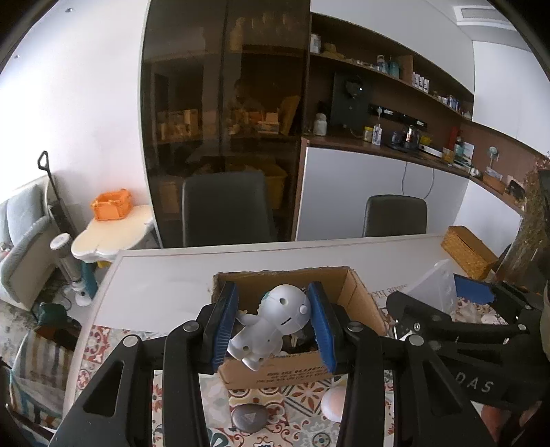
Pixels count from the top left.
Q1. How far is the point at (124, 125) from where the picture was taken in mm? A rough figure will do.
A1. 1060 mm

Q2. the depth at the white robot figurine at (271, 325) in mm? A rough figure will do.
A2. 100 mm

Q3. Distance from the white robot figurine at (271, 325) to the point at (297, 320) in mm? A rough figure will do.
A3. 13 mm

